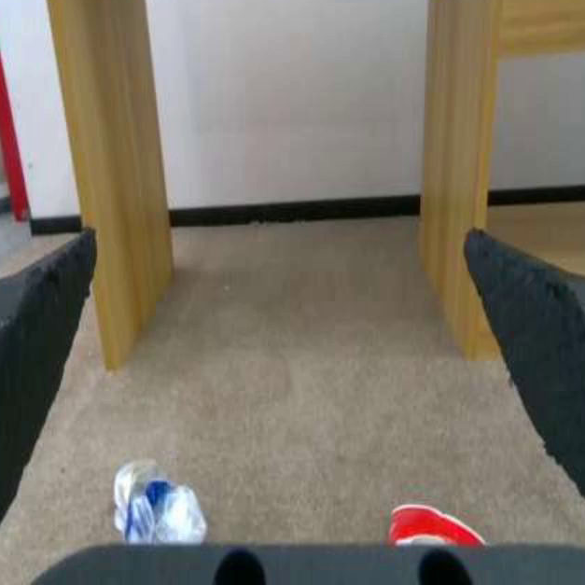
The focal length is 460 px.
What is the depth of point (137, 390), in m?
0.809
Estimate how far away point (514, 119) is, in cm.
122.5
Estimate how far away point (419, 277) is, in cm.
102.8
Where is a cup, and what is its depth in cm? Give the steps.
Position in the image: (435, 525)
Edge pixels: (390, 524), (467, 525)
Size in the image = √((467 − 390)² + (525 − 524)²) = 77 px
Actual size ≈ 8.3 cm
Depth = focal length × actual size ÷ size in the image = 460 × 8.3 ÷ 77 = 49.6 cm
